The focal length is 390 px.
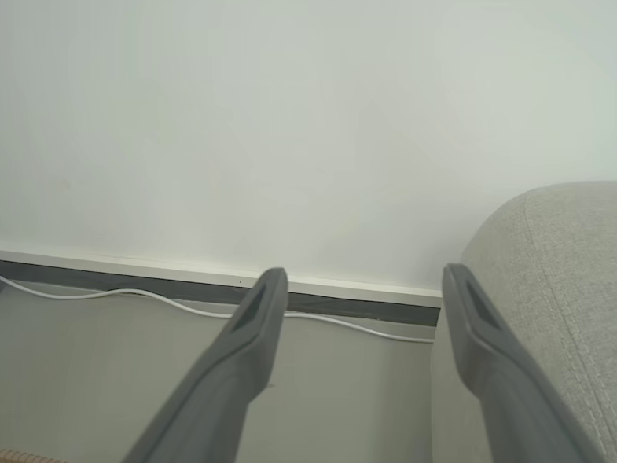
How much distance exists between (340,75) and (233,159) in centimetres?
17.8

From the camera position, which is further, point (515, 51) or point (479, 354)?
point (515, 51)

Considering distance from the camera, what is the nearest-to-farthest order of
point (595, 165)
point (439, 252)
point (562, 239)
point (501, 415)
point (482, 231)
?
point (501, 415) < point (562, 239) < point (482, 231) < point (595, 165) < point (439, 252)

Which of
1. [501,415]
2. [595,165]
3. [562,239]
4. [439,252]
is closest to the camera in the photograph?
[501,415]

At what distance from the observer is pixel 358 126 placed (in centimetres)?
43.5

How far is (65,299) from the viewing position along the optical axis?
0.69 meters

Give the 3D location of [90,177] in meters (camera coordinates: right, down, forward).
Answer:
(-0.300, -0.076, 0.569)

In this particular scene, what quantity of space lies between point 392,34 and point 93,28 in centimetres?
32.0

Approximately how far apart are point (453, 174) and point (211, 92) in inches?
11.73

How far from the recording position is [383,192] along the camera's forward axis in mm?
486

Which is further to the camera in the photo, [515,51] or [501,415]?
[515,51]

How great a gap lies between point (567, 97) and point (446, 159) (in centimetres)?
13.9

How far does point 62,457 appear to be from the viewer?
485 mm

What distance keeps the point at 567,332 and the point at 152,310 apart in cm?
61.2

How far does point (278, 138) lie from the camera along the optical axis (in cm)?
46.7

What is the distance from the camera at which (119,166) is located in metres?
0.55

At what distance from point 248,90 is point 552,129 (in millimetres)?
338

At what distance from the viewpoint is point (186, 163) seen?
1.706 ft

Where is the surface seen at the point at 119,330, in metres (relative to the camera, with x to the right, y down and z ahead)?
(-0.285, 0.150, 0.632)

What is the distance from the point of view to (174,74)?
0.44 meters

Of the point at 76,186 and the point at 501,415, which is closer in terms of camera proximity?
the point at 501,415

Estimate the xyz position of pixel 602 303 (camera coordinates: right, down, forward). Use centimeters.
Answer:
(15.2, 3.8, 18.4)

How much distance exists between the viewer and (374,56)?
15.00 inches
